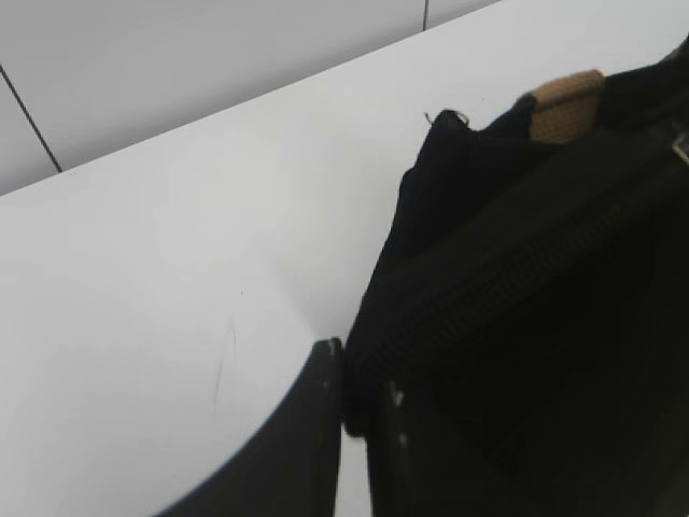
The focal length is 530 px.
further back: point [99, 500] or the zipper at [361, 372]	point [99, 500]
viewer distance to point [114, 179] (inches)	16
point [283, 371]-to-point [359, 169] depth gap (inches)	4
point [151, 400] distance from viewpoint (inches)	12
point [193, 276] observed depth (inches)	14
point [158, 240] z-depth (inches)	15
